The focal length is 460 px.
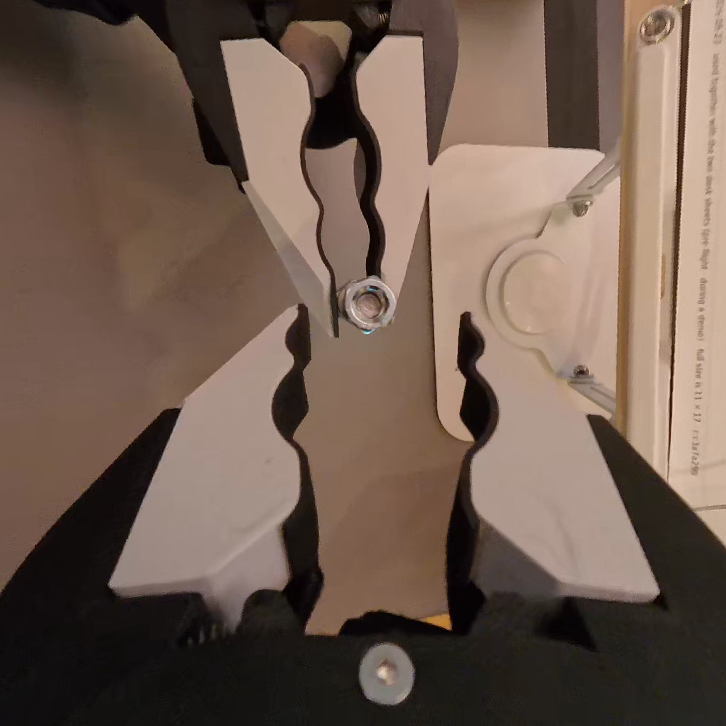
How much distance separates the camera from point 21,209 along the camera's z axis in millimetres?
297

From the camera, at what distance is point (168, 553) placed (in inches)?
2.66

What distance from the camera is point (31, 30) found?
28.9 centimetres

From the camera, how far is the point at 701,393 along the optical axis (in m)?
0.185

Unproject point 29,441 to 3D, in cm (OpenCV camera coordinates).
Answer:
(-21.3, 5.1, 30.8)

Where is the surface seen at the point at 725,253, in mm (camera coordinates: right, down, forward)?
(148, -44, 178)

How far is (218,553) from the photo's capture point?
6.7 centimetres

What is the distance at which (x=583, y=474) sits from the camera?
0.078 metres

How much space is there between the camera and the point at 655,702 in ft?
0.152

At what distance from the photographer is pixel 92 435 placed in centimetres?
31.4

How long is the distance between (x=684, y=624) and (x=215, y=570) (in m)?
0.062

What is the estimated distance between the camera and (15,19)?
287mm

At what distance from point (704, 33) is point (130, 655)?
26.2 cm

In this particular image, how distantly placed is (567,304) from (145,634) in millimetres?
366

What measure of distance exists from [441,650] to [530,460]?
0.039 metres

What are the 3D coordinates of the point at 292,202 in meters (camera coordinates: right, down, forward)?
(-0.023, -0.056, 0.160)
